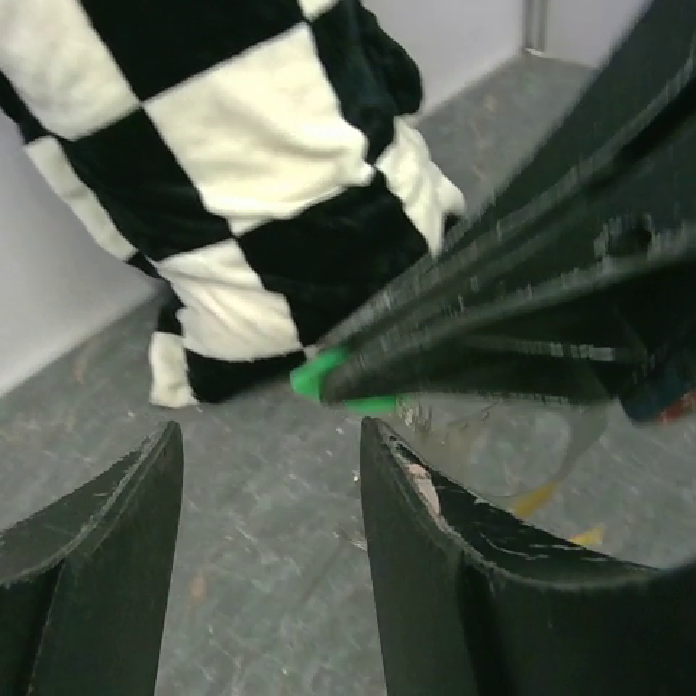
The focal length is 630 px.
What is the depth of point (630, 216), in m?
0.123
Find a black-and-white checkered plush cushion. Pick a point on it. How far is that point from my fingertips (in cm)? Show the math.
Where the fingertips would meet: pixel (268, 428), depth ≈ 14.9 cm
Black-and-white checkered plush cushion: pixel (209, 112), depth ≈ 50.7 cm
Ahead = object depth - fingertip depth = 50.7 - 14.9 = 35.8 cm
Right of the fingertips ≈ -5.2 cm
Down from the fingertips ≈ -21.1 cm
Straight-line distance = sqrt(ahead^2 + right^2 + down^2) = sqrt(35.8^2 + (-5.2)^2 + (-21.1)^2) = 41.9 cm
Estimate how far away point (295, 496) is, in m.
0.569
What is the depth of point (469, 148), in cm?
83.5
